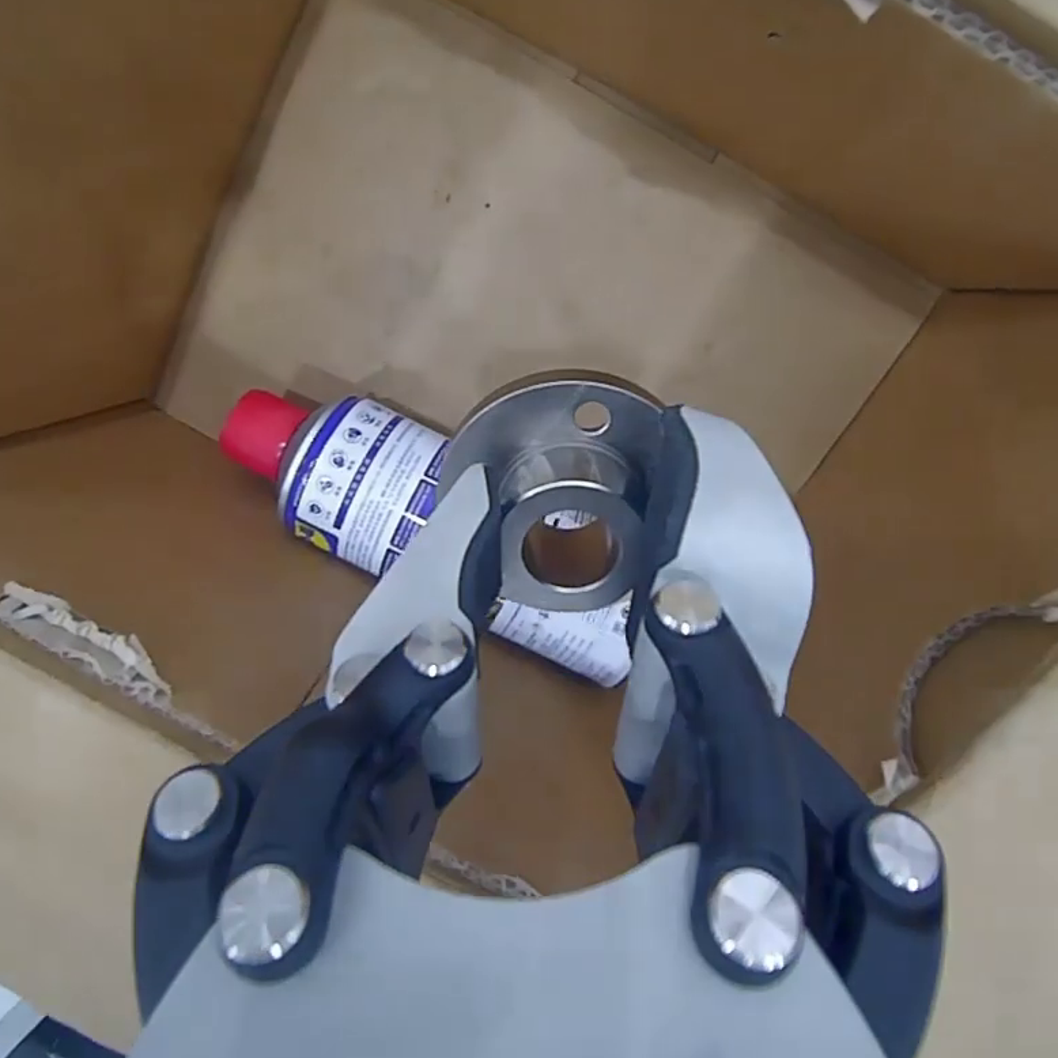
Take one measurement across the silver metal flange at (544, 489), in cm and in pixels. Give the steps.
True size ~ 4.6 cm
Edges: (525, 602), (564, 372)
Size in the image = sqrt((564 - 525)**2 + (602 - 372)**2) = 233 px
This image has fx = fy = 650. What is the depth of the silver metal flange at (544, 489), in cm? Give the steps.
Depth = focal length * true size / size in the image = 650 * 4.6 / 233 = 12.8 cm
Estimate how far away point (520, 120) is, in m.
0.26
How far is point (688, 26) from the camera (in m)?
0.17
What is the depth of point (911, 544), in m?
0.20
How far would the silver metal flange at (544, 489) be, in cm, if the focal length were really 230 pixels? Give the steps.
Depth = focal length * true size / size in the image = 230 * 4.6 / 233 = 4.5 cm
